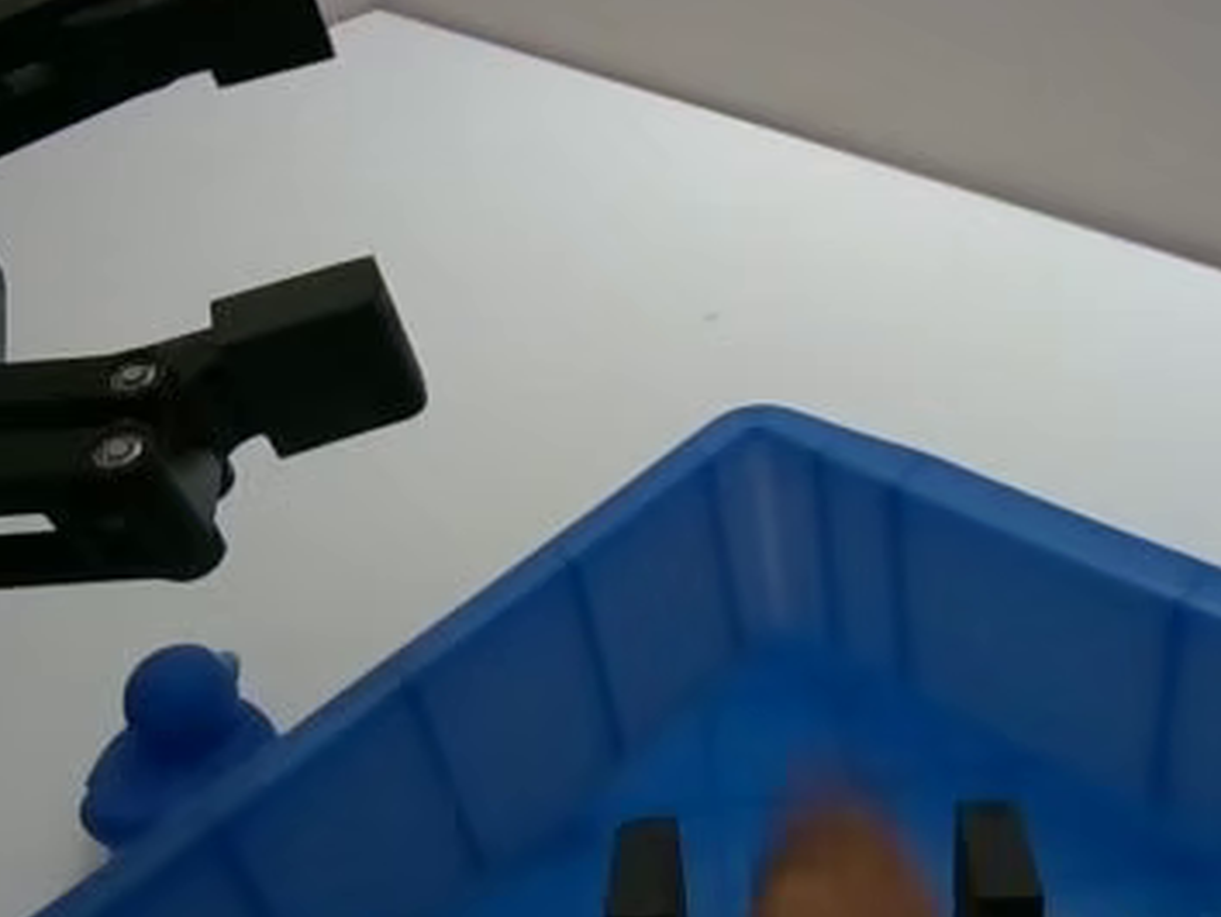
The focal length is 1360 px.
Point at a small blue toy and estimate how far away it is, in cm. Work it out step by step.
Position in the image: (170, 736)
Opposite edges: (83, 792), (238, 677)
Size in the image = sqrt((238 - 83)**2 + (792 - 677)**2) = 193 px
True size ~ 4.7 cm
Distance from the camera = focal length * true size / size in the image = 1360 * 4.7 / 193 = 33.1 cm
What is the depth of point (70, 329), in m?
0.57
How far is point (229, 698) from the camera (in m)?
0.33
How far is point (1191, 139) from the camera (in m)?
0.50
